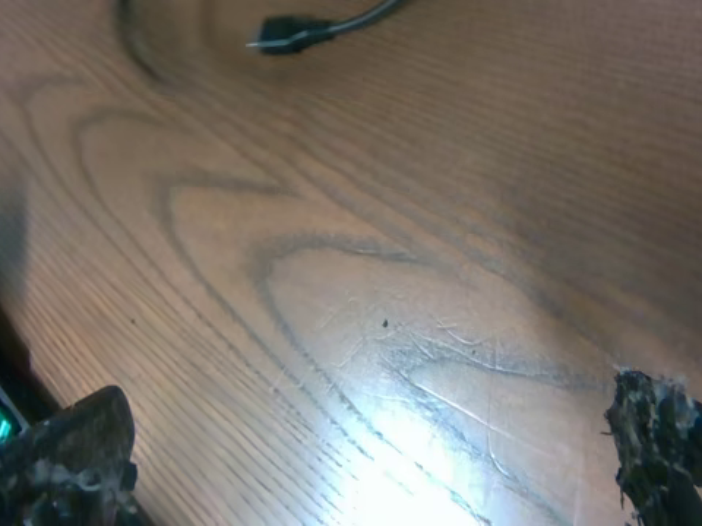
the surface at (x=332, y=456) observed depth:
0.223 m
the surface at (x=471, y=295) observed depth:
0.204 m
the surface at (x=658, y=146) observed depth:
0.179 m
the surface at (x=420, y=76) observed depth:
0.230 m
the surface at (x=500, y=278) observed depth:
0.199 m
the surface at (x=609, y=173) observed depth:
0.186 m
